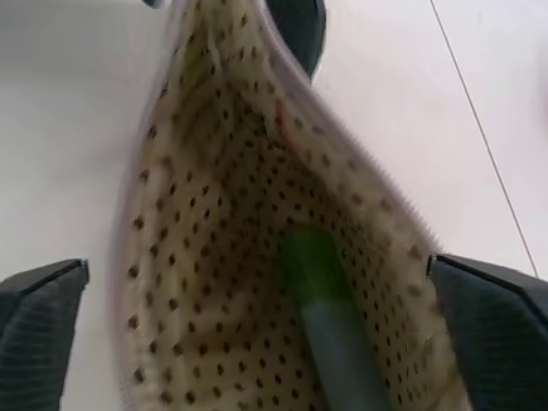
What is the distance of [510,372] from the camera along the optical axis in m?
0.08

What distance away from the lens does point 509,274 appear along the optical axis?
0.08m

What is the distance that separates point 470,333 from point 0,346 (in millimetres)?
76

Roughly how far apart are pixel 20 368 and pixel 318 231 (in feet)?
0.47

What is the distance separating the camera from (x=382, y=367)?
0.17 metres

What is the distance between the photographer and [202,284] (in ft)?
0.63

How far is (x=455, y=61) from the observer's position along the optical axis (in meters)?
0.44

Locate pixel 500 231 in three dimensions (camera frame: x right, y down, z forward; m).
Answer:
(0.150, 0.017, 0.337)

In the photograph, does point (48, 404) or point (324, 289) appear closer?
point (48, 404)

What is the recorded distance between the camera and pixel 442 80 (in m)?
0.41

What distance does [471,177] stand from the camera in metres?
0.35

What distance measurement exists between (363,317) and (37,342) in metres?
0.13

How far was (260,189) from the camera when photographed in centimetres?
20.3

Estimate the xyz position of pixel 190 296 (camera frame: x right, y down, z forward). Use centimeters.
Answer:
(-3.2, 3.5, 18.7)

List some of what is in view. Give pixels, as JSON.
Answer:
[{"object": "green marker", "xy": [344, 368]}]

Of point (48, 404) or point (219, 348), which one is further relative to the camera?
point (219, 348)

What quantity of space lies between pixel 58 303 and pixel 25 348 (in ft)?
0.05
